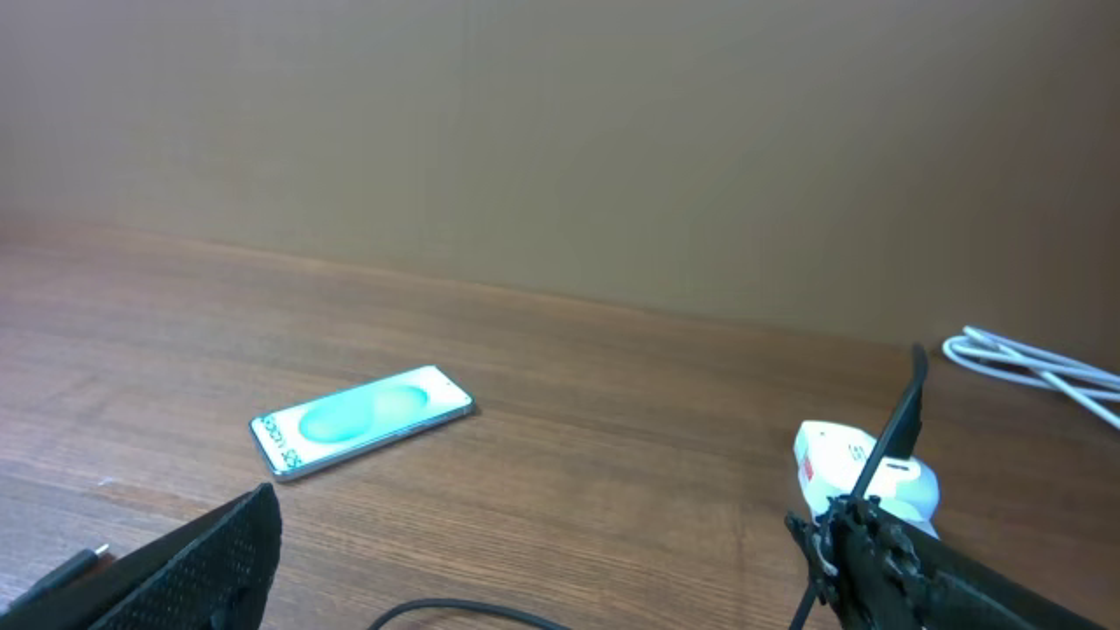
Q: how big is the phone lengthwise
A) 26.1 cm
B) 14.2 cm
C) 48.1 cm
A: B
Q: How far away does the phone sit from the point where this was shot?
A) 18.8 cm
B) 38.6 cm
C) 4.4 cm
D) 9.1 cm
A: B
